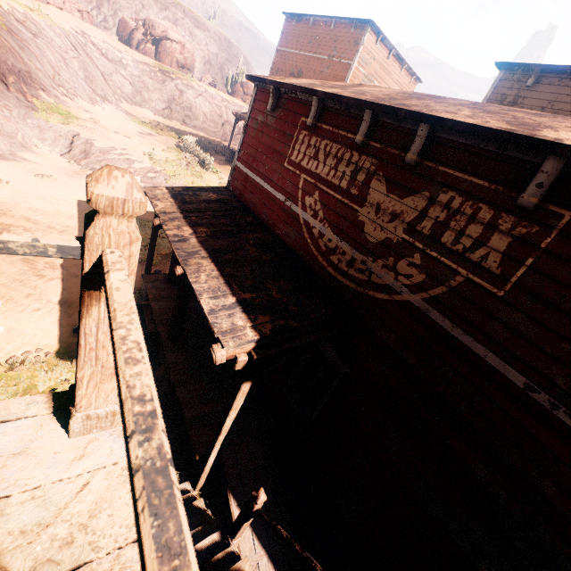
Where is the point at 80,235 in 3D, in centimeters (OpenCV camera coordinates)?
(-802, -197, 1118)

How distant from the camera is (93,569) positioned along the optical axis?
975mm

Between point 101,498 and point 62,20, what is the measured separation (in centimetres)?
4513

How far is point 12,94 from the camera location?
1653 centimetres

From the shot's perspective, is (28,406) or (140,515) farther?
(28,406)

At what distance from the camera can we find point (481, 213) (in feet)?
11.1

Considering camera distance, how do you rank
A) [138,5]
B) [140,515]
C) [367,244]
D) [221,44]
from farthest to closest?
[221,44], [138,5], [367,244], [140,515]

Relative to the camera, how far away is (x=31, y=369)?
614 centimetres

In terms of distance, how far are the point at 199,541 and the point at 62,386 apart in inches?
174

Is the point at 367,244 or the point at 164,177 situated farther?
the point at 164,177

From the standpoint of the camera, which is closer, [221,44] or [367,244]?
[367,244]

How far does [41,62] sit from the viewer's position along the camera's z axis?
19250mm

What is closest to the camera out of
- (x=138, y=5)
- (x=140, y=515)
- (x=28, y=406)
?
(x=140, y=515)

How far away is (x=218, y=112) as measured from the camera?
1521 inches

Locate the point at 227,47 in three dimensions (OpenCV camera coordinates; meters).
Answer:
(-12.77, -52.75, 63.34)

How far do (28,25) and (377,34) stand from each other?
23787 mm

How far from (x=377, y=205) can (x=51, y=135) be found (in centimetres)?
2161

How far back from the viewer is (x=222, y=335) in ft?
12.6

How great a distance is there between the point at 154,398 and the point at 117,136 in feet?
78.2

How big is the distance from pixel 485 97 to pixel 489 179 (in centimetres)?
1077

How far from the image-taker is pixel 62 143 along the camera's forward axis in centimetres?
1745

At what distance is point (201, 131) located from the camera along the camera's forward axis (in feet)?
118

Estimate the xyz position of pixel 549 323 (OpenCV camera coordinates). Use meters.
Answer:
(2.67, 0.38, 2.89)
